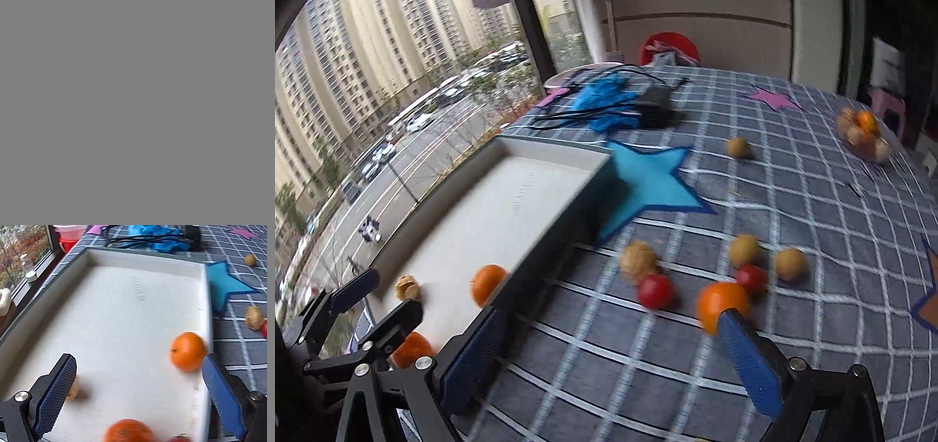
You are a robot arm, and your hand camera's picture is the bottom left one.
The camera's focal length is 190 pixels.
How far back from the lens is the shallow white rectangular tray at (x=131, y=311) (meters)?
I'd say 0.249 meters.
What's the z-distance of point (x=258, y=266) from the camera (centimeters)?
It's roughly 33.0 centimeters from the lens.
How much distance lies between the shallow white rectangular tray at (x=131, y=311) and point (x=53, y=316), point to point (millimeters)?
That's roughly 106 millimeters.
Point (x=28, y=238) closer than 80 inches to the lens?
yes
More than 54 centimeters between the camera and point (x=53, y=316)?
no
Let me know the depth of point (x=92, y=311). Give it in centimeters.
Its depth is about 25.1 centimeters.
